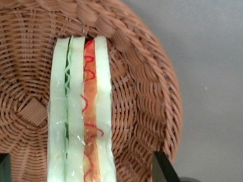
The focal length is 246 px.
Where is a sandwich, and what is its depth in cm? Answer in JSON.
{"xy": [81, 124], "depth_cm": 18.8}
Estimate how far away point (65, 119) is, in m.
0.19
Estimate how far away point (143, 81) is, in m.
0.24
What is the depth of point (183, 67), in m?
0.27
